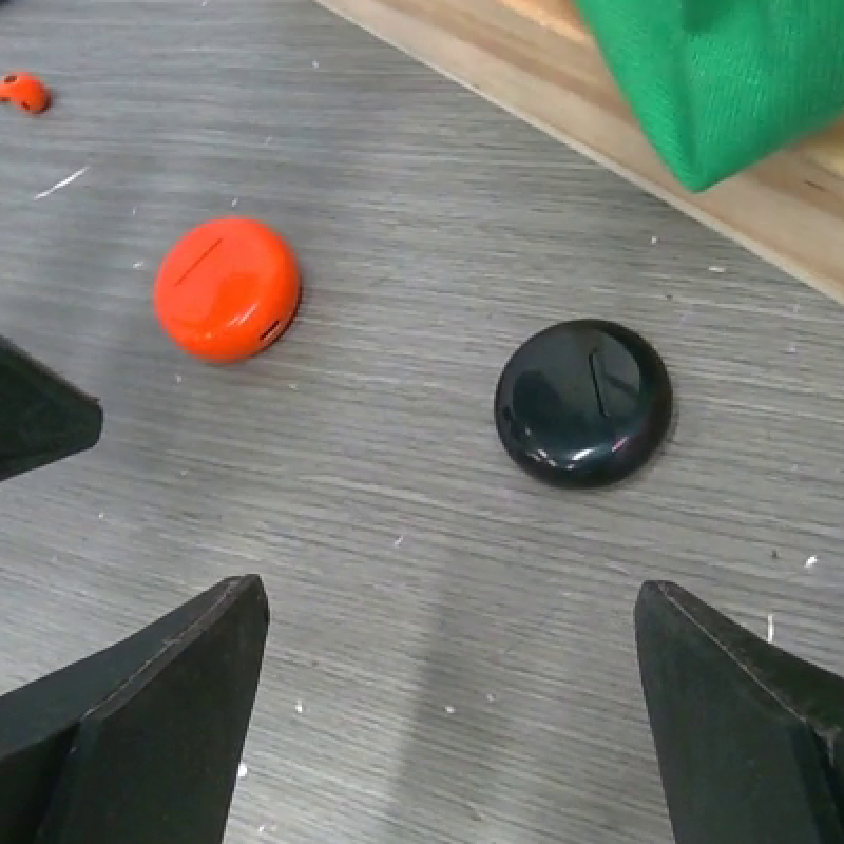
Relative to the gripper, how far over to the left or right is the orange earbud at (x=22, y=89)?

17.5 cm to the left

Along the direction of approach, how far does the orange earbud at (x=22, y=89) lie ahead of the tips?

Around 25.9 cm

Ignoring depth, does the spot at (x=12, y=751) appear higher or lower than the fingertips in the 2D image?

Lower

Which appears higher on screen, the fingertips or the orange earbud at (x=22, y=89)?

The orange earbud at (x=22, y=89)

